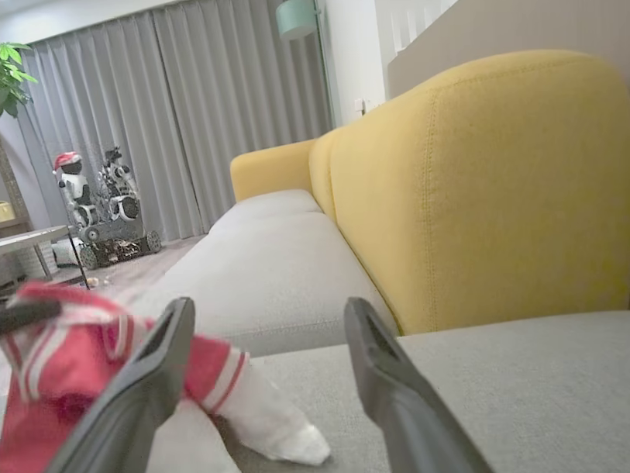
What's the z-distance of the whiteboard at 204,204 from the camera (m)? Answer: Not in frame.
